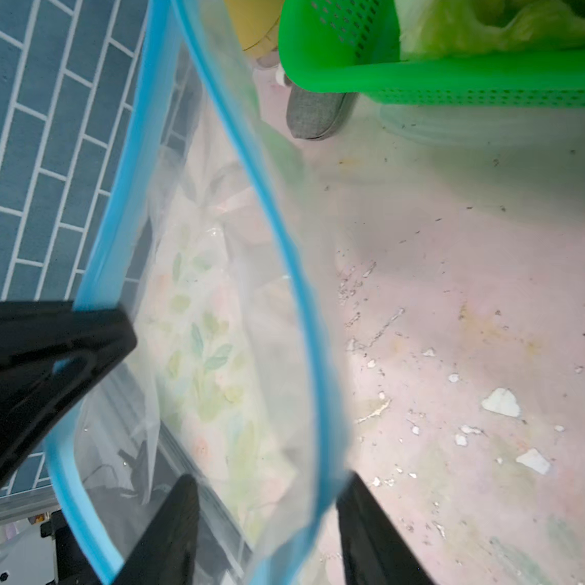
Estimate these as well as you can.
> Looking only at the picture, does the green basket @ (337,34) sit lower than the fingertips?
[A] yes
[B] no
[B]
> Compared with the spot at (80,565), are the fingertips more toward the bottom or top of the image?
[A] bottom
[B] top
[B]
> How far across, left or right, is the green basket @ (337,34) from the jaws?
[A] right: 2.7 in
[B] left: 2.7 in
[A]
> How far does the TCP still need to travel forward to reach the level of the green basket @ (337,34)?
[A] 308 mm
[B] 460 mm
[A]
